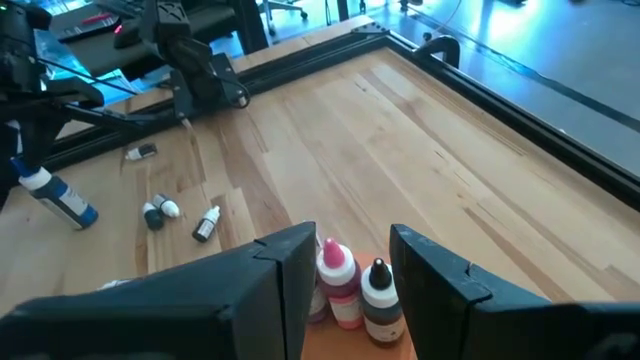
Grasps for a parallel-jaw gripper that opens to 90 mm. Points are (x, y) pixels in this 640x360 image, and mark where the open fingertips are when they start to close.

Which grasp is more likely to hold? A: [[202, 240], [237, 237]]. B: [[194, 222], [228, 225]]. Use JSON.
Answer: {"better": "B", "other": "finger_hits_object"}

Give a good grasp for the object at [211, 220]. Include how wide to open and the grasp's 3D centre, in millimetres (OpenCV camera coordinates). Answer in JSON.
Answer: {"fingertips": [[193, 225], [226, 230]], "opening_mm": 49, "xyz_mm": [-146, 59, 403]}

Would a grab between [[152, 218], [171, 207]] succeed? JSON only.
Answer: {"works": false, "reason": "too_narrow"}

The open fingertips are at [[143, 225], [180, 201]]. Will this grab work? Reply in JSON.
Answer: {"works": true}

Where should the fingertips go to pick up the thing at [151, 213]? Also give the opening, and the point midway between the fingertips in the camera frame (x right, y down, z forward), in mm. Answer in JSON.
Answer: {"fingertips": [[140, 228], [180, 199]], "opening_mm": 61, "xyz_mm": [-223, 44, 435]}

